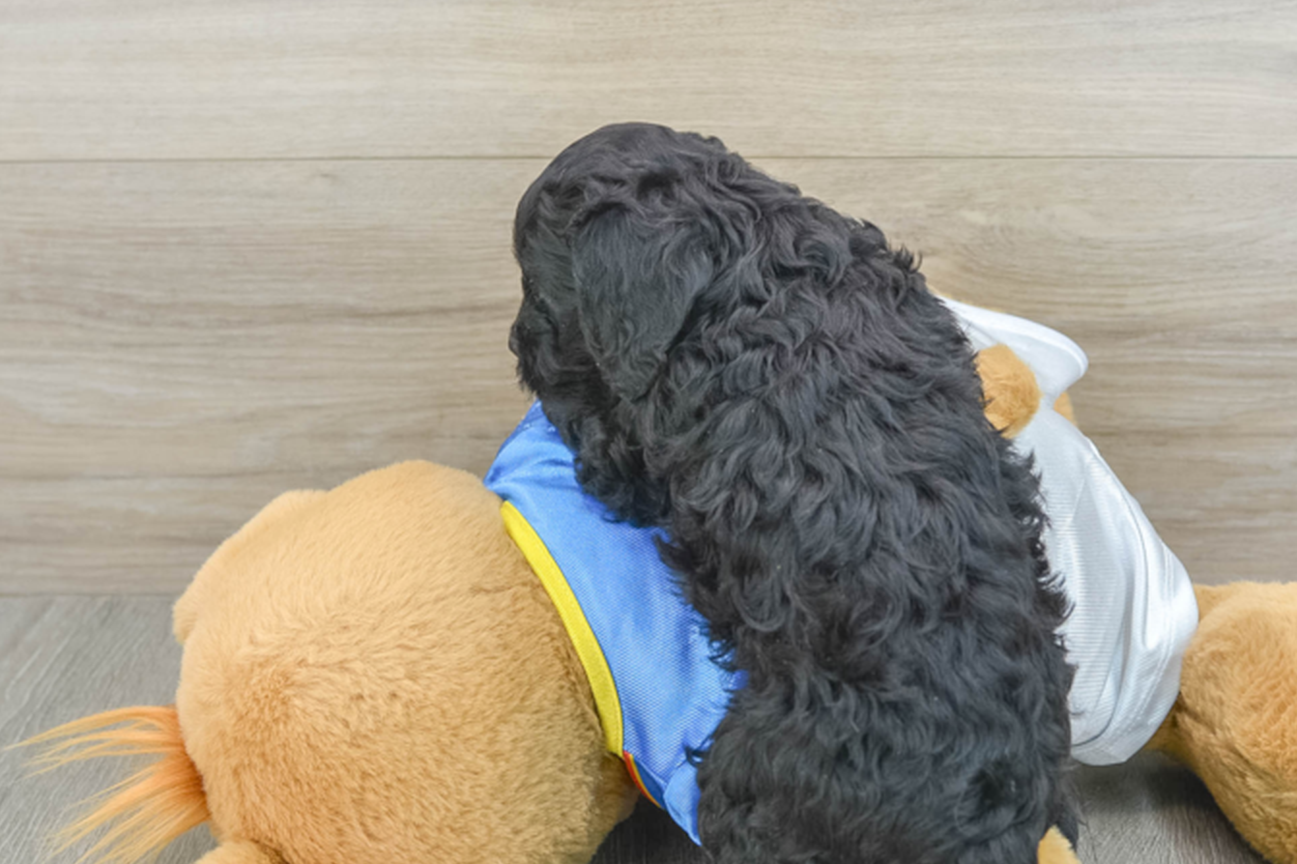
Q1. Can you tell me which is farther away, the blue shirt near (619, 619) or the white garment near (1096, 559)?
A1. white garment

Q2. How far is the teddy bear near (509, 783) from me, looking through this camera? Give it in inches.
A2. 22.9

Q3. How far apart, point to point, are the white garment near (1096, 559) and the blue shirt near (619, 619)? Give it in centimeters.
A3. 18.2

